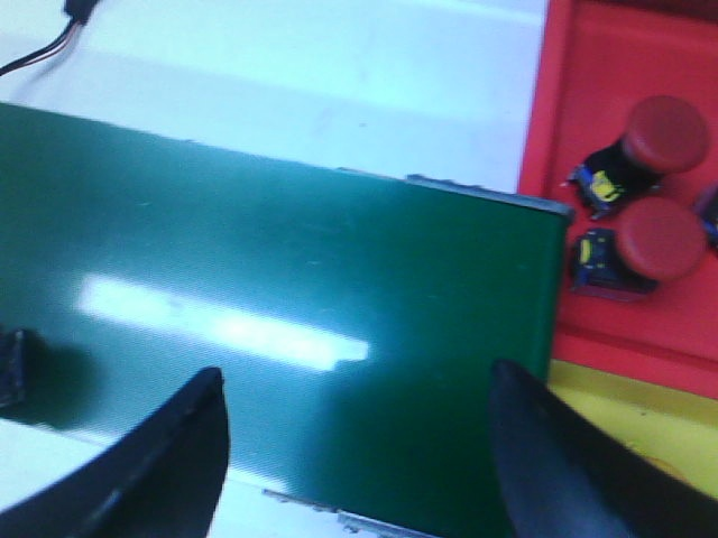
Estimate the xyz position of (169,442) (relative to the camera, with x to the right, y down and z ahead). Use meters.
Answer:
(-0.028, 0.028, 0.083)

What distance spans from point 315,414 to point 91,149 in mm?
167

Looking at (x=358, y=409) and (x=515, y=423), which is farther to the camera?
(x=358, y=409)

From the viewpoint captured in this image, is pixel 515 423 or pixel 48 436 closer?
pixel 515 423

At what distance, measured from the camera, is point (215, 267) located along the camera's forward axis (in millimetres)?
256

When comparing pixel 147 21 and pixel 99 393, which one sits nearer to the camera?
pixel 99 393

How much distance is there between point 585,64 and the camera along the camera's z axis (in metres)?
0.350

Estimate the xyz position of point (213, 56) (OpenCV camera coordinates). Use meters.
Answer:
(-0.093, -0.131, 0.364)

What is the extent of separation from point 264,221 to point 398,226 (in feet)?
0.207

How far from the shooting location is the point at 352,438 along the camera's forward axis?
9.34 inches

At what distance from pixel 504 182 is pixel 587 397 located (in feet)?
0.430

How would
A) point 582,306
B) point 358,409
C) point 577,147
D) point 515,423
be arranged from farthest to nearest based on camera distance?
point 577,147, point 582,306, point 358,409, point 515,423

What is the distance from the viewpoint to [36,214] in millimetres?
265

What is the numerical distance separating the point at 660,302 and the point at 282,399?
0.716ft

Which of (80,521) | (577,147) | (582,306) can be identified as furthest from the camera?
(577,147)

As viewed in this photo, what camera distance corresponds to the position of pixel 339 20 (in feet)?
1.209

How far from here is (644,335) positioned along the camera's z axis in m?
0.308

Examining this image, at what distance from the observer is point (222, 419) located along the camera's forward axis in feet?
0.350

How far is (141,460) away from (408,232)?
0.623 feet

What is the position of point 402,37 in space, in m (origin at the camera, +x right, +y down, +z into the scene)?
(0.031, -0.143, 0.364)

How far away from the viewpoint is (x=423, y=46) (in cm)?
36.1

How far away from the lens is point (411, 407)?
0.239 meters

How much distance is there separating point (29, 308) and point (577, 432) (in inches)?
9.82
